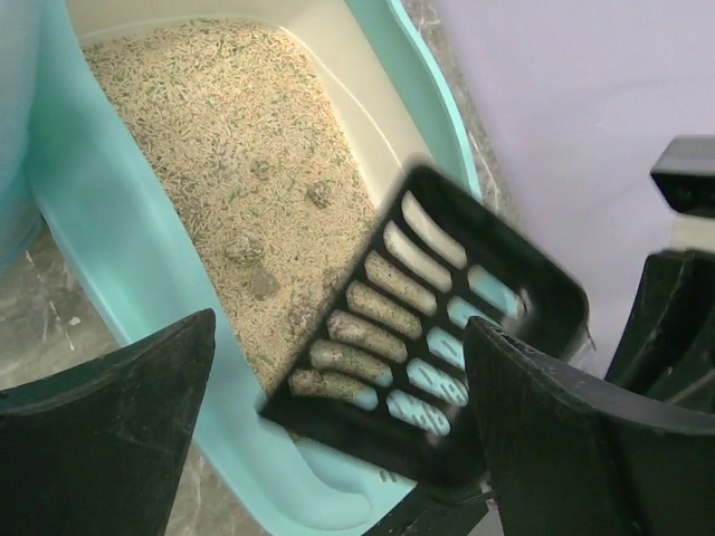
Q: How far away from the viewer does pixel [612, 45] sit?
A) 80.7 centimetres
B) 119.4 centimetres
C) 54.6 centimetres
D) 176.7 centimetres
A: C)
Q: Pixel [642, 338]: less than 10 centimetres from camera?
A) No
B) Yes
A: A)
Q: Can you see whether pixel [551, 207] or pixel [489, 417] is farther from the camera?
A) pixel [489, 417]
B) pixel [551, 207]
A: B)
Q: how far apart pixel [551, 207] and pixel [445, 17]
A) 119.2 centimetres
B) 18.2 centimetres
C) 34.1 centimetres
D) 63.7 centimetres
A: C)
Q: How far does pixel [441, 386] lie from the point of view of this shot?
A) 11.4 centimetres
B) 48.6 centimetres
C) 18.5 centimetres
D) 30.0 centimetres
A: C)
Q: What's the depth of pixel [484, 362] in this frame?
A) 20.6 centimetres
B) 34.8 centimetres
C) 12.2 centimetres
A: C)
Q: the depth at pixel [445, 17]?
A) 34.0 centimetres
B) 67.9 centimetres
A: B)
